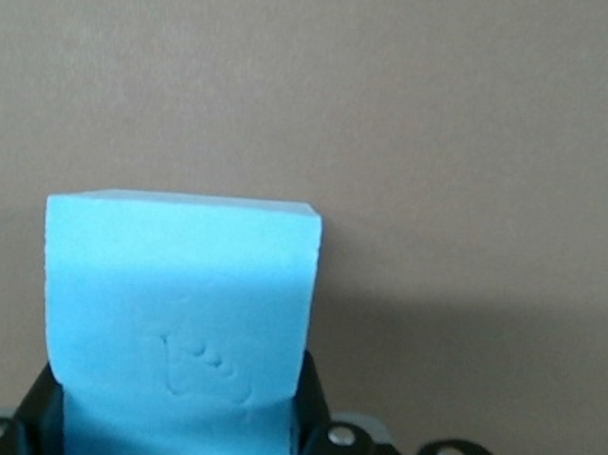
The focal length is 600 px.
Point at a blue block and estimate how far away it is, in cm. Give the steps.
Position in the image: (179, 295)
Edges: (48, 325), (303, 347)
Size in the image = sqrt((303 - 48)^2 + (347 - 325)^2) = 256 px
Actual size: about 5.8 cm
Depth = focal length * actual size / size in the image = 600 * 5.8 / 256 = 13.6 cm
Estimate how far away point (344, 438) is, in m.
0.11
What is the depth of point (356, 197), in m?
0.19
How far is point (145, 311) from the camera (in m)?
0.14
